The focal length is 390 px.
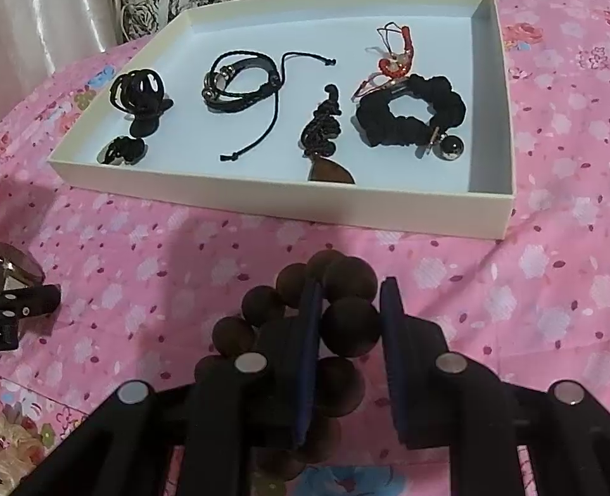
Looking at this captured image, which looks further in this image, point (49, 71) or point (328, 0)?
point (49, 71)

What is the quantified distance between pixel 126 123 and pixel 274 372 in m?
0.32

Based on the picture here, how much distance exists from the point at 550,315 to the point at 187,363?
6.56 inches

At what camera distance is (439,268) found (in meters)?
0.17

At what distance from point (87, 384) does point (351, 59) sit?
0.959ft

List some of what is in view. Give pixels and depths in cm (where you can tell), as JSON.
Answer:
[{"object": "red cord charm", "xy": [394, 56]}, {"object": "shallow cream-white rectangular tray", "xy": [283, 208], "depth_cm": 20.3}, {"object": "black braided cord bracelet", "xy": [246, 79]}, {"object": "brown drop", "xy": [330, 171], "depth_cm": 21.3}, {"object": "dark brown wooden bead bracelet", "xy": [353, 328]}, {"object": "black fabric scrunchie", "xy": [410, 116], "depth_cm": 21.0}]

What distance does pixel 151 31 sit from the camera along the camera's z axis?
0.64 metres

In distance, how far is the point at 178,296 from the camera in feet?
0.66

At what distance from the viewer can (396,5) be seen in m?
0.30

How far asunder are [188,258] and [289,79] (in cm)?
16.3

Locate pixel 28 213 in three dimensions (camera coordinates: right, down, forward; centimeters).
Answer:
(-25.0, -1.9, 28.6)

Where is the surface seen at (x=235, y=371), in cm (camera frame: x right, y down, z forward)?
(-1.5, 2.6, 7.9)

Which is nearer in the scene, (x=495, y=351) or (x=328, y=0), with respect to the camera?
(x=495, y=351)

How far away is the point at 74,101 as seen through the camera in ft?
1.15

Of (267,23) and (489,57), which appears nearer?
(489,57)

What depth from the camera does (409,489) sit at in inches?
4.89

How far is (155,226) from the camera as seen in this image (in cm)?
23.7

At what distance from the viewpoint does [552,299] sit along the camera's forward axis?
0.15m
